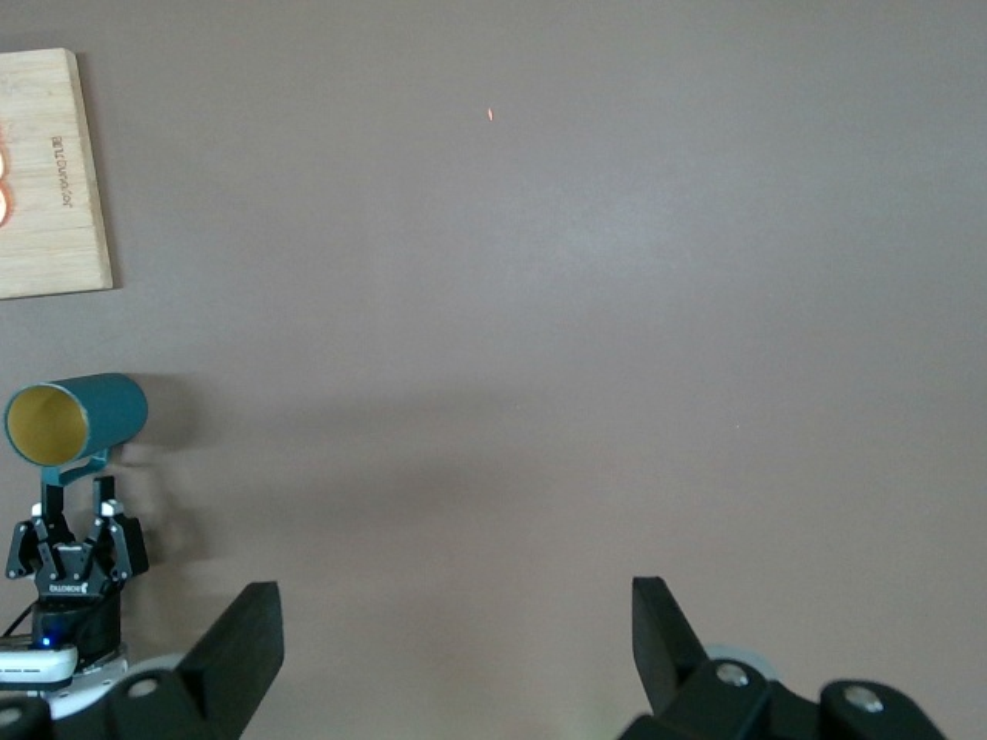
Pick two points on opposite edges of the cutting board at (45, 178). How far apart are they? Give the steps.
True size: about 23.8 cm
Edges: (34, 52), (56, 291)
Apparent size = sqrt((56 - 34)^2 + (291 - 52)^2) = 240 px
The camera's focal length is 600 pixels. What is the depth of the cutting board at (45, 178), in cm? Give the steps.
Depth = focal length * true size / apparent size = 600 * 23.8 / 240 = 59.5 cm
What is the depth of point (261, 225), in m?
0.620
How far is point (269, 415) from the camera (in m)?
0.644
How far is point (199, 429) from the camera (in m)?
0.647
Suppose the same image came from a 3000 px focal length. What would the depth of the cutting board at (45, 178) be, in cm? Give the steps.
Depth = focal length * true size / apparent size = 3000 * 23.8 / 240 = 297.5 cm
